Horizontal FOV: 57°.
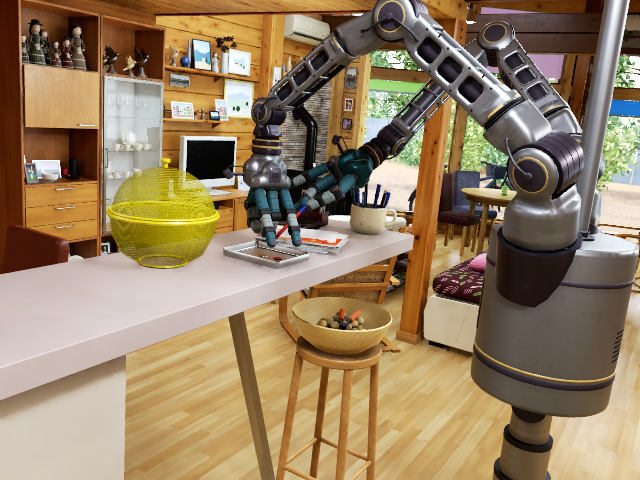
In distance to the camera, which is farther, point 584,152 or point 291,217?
point 291,217

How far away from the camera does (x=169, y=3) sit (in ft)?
15.03

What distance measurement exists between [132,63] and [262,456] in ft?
11.87

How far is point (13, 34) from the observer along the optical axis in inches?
154.92

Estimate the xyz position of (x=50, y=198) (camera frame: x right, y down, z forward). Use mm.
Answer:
(-1977, -304, 4315)

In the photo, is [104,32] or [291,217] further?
[104,32]

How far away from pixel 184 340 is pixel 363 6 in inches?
100.35

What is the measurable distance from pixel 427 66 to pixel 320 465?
193.3cm

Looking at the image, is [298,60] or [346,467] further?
[298,60]

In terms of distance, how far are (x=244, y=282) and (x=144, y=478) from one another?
4.731 ft

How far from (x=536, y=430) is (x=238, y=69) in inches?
215.78

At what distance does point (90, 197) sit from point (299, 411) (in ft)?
8.46

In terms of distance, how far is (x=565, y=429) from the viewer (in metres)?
3.15

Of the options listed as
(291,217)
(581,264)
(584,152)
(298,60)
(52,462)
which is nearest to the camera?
(52,462)

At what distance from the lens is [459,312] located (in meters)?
4.00

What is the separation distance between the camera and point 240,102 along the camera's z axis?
6415 millimetres

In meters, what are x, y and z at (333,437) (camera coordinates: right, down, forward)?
(0.066, 0.966, 2.878)

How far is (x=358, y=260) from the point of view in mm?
1870

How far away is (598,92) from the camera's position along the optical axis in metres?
1.37

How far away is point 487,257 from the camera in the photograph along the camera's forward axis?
1513 millimetres

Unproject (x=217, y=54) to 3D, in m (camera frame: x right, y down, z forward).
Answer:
(-1.047, -1.895, 6.011)

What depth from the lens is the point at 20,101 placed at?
399.7 cm

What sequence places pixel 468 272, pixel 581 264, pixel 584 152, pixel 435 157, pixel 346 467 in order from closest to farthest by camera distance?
pixel 581 264
pixel 584 152
pixel 346 467
pixel 435 157
pixel 468 272
